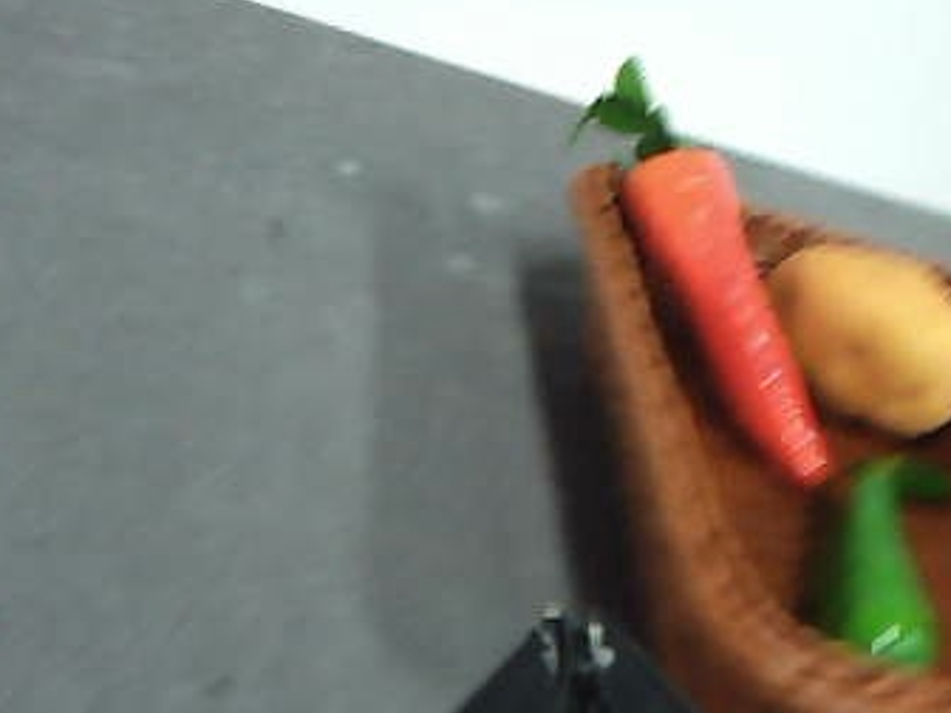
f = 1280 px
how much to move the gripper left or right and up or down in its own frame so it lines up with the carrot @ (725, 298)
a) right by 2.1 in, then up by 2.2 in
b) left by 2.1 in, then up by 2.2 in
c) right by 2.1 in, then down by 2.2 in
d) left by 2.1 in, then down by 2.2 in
c
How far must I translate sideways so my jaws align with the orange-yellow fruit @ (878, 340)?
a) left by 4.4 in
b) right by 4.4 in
b
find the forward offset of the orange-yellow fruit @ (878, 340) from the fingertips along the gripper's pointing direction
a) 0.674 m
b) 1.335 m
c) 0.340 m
c
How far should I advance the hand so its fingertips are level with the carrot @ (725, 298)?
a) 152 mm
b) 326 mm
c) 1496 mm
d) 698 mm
b
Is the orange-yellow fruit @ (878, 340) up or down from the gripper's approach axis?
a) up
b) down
b
